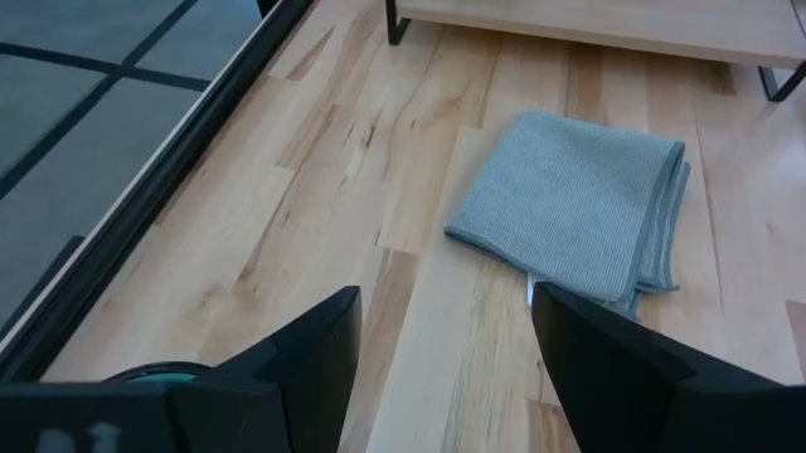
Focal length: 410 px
Lining the jaws up with the black frame rail at (43, 334) requires a translation of 260 mm to the left and 106 mm down.
Along where the gripper points, the separation between its tips and the black frame rail at (43, 334) is 139 mm.
